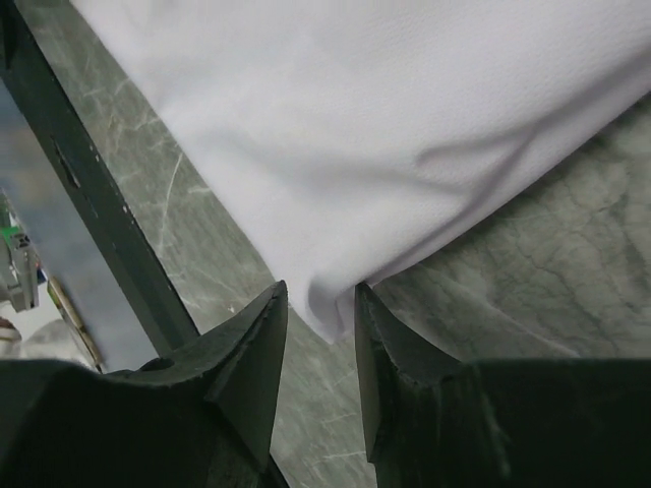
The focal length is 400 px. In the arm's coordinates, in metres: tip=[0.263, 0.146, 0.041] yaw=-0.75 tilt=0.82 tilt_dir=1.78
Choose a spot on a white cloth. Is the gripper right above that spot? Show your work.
White cloth: pixel (407, 102)
Spot straight below the gripper: (324, 288)
Offset right in the image ≈ 0.027 m
Offset up in the image ≈ 0.069 m
Image right, in the arm's axes = (cos(yaw), sin(yaw)) = (cos(-0.75), sin(-0.75)) = (0.732, -0.682)
Image up, in the arm's axes = (-sin(yaw), cos(yaw)) = (0.682, 0.732)
Move = offset right × image right + offset up × image up = 0.027 × (0.732, -0.682) + 0.069 × (0.682, 0.732) = (0.067, 0.032) m
New position = tip + move = (0.263, 0.146) + (0.067, 0.032) = (0.330, 0.178) m
Length of the move = √(0.067² + 0.032²) = 0.074 m
Lined up (within 0.02 m)? 0.074 ≥ 0.02, so no
